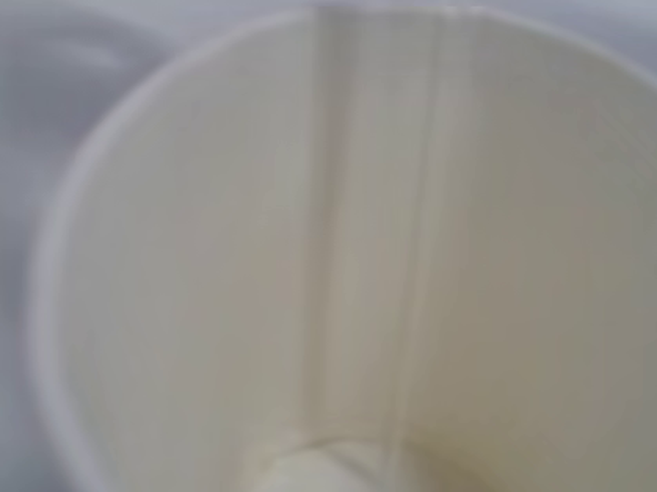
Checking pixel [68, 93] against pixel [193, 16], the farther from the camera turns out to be pixel [193, 16].
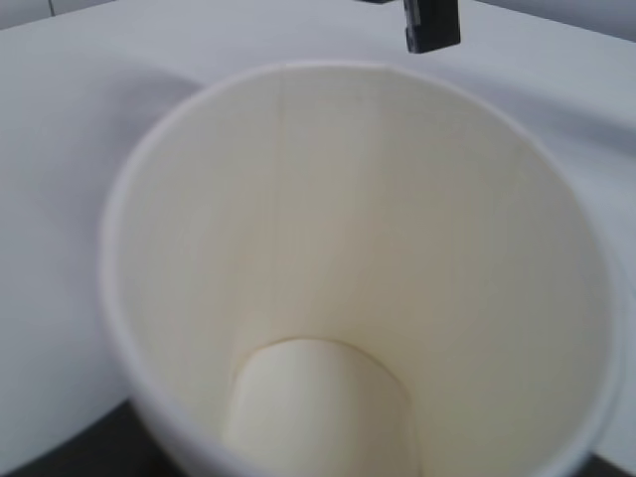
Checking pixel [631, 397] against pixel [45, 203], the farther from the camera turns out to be pixel [45, 203].
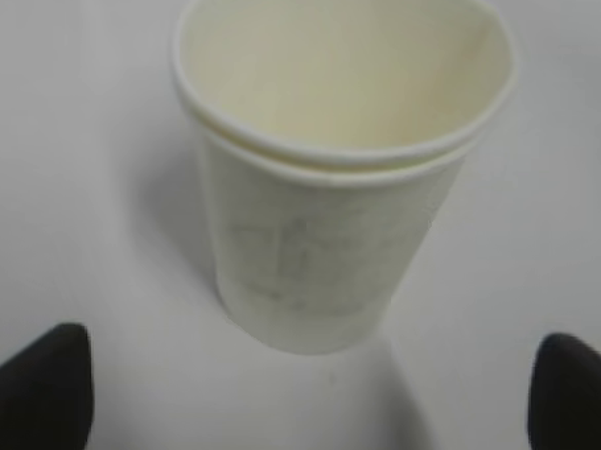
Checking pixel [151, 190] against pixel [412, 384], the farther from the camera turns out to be pixel [151, 190].
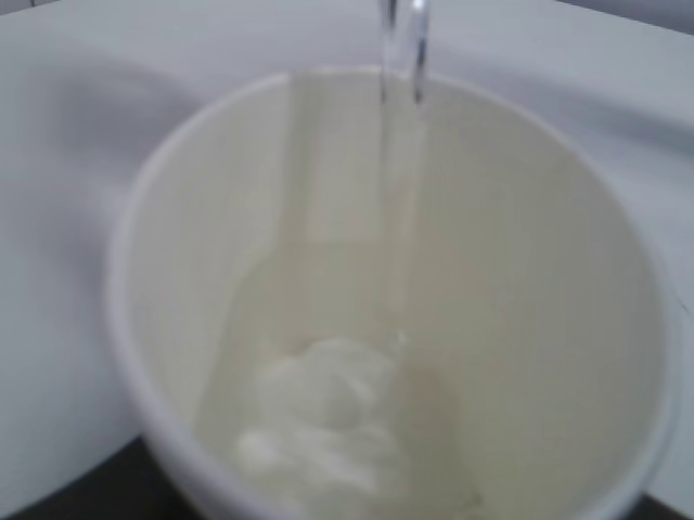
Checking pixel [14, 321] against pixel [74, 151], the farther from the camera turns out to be pixel [74, 151].
